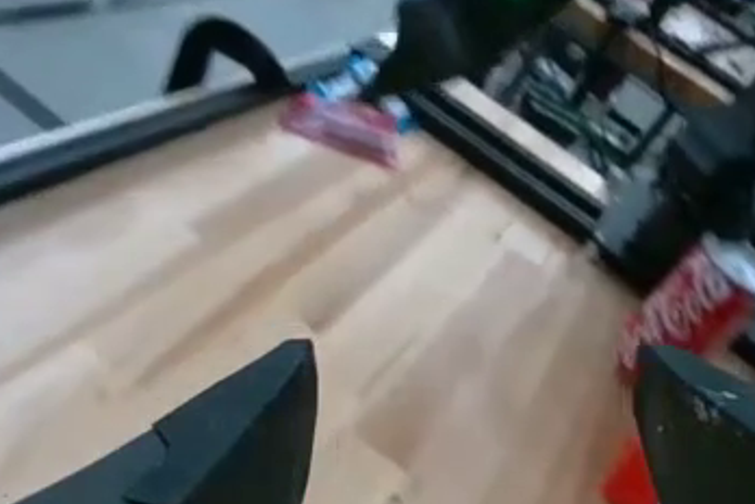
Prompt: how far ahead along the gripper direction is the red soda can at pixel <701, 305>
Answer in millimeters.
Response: About 373 millimeters

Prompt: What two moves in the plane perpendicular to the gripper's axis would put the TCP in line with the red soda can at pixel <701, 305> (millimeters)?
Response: Right 195 millimeters and down 153 millimeters

